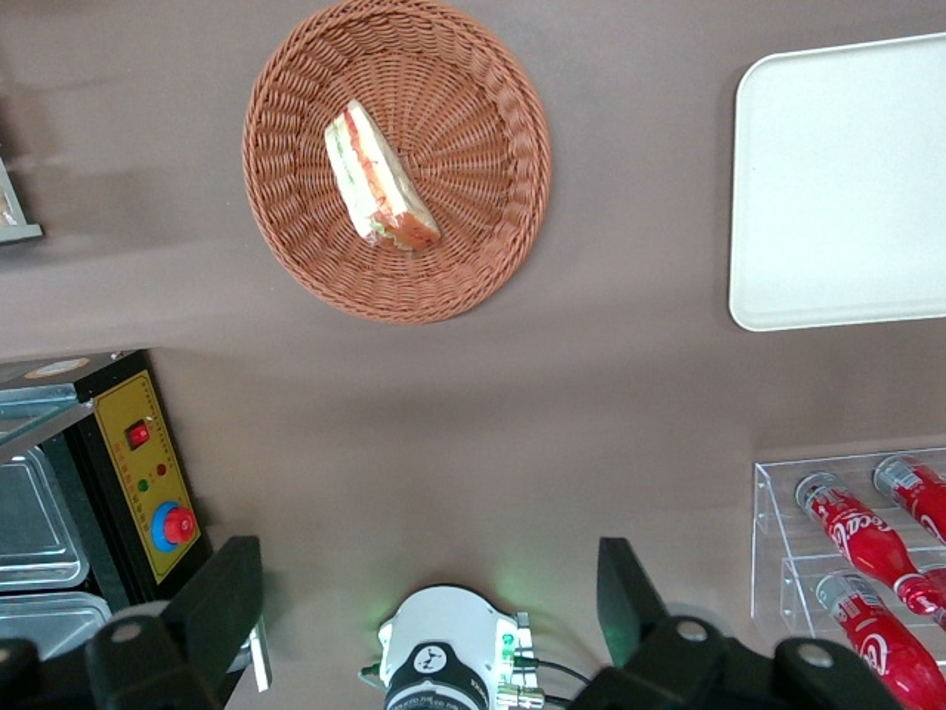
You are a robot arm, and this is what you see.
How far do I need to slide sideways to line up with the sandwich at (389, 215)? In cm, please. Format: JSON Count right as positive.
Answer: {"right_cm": -6.0}
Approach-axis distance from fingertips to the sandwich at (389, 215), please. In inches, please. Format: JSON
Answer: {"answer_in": 13.6}
